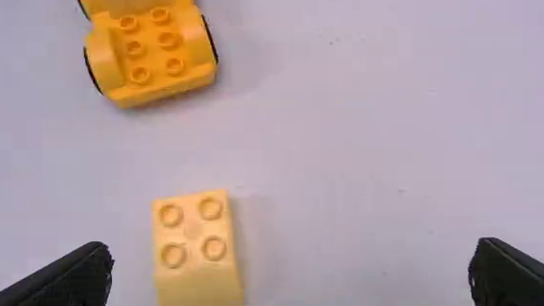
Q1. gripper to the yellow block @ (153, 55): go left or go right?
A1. With respect to the fingers, the yellow block @ (153, 55) is located on the left.

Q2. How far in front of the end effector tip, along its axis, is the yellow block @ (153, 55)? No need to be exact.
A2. In the pointing direction, the distance still to close between the jaws and the yellow block @ (153, 55) is 11 cm.

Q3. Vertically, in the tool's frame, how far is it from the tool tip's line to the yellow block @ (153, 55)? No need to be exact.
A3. In the wrist view, the vertical jog that puts the tool tip in line with the yellow block @ (153, 55) is 2 cm up.

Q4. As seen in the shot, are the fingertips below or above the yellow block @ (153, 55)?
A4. In the shot, the fingertips are below the yellow block @ (153, 55).

